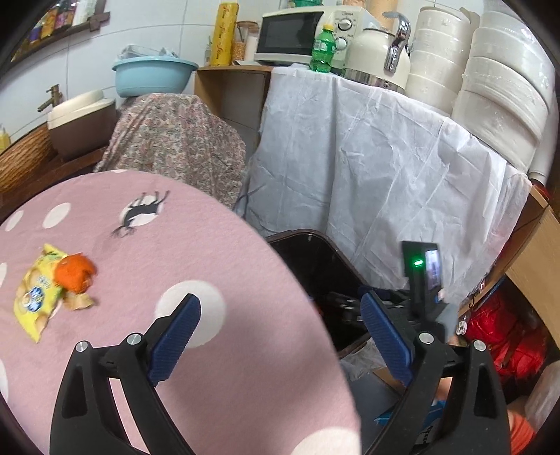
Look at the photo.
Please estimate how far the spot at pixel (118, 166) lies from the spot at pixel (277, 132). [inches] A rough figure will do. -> 20 inches
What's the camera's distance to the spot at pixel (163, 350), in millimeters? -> 68 millimeters
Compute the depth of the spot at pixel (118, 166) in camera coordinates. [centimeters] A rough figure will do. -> 50 centimeters
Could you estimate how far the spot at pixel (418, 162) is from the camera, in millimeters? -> 343 millimeters
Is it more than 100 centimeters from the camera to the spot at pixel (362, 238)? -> No
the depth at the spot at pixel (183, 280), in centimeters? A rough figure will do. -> 20 centimeters
